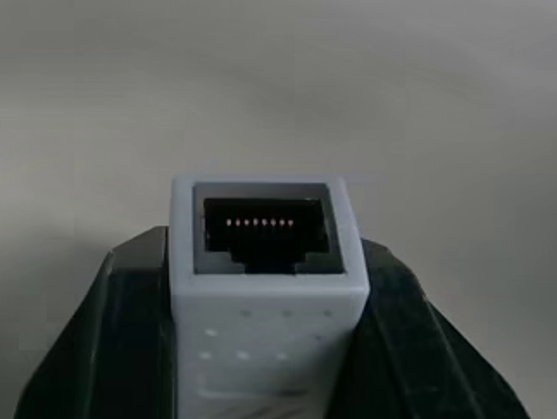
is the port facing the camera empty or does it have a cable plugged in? it's empty, with nothing plugged in.
How far does the camera sit from the white coupler @ (256, 299)? In cm, please. Number only. 7.0
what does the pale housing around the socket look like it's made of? it looks like it's made of plastic.
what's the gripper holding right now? a white ethernet-style connector
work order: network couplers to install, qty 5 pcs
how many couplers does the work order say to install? 5 pcs
